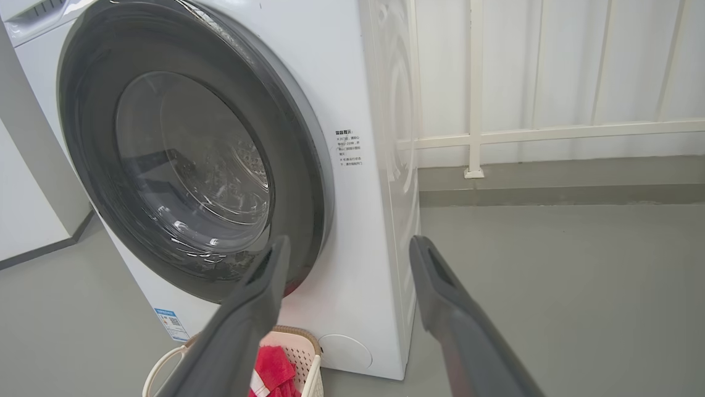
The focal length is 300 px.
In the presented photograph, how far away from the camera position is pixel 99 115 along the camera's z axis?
43.2cm

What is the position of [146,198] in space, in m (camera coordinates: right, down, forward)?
(-0.358, 0.001, 0.505)

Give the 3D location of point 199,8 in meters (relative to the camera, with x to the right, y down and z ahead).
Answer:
(-0.173, -0.215, 0.326)

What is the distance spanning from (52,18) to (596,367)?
42.05 inches

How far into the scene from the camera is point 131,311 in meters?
0.865

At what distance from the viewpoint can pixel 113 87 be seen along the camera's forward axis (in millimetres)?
413

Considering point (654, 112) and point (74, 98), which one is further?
point (654, 112)

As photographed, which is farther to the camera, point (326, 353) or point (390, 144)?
point (326, 353)

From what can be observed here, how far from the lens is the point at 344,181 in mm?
398

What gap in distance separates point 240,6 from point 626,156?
1368 mm

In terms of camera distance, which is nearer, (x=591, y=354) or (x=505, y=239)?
(x=591, y=354)

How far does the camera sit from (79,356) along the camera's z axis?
725 millimetres

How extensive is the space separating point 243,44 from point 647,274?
96.2 centimetres

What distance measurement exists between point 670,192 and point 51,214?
7.261 ft

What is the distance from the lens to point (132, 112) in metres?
0.450

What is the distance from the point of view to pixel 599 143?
110.1 cm

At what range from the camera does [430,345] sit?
617mm

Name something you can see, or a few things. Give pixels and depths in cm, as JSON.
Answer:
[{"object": "white railing", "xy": [562, 130], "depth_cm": 106.5}]
